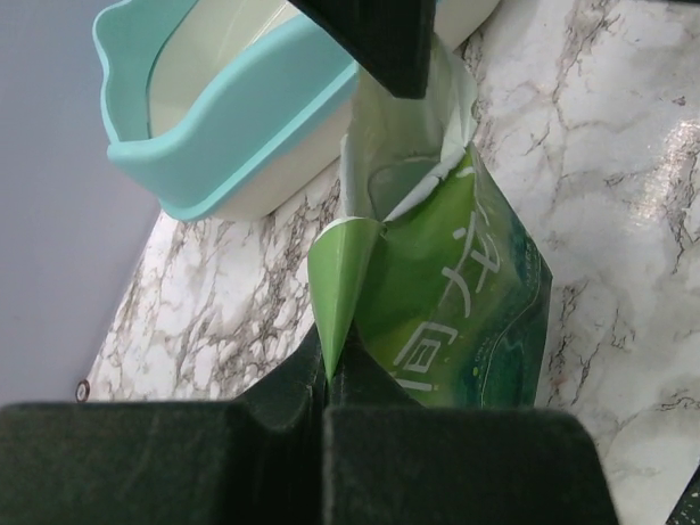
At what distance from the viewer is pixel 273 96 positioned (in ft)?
1.30

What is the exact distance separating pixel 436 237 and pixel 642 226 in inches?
9.22

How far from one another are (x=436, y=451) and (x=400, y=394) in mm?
53

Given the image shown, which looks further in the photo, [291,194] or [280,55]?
[291,194]

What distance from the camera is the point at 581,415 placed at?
30.9 centimetres

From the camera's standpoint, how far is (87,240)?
0.66 metres

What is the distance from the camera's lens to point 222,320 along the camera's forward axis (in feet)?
1.84

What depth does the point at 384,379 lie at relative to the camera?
91mm

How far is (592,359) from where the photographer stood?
1.028ft

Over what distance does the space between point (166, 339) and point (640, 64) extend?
615 mm

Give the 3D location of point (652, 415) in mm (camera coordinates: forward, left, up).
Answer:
(285, -199, -100)

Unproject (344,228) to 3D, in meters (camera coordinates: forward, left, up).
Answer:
(0.102, 0.001, 0.008)

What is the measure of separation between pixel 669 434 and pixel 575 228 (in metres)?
0.15

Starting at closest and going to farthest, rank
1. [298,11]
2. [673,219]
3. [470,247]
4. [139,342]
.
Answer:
[470,247] < [673,219] < [298,11] < [139,342]

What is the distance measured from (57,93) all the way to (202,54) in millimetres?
193

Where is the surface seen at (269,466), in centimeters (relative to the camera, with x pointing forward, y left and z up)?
(4.9, 0.9, -2.3)

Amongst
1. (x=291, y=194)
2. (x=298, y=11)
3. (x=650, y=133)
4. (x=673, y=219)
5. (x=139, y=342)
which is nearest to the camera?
(x=673, y=219)

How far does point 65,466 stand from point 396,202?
0.14 meters

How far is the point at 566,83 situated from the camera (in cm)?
37.0

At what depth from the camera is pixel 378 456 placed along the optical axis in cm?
3.1

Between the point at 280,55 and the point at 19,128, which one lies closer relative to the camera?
the point at 280,55

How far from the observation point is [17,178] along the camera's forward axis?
0.57 meters
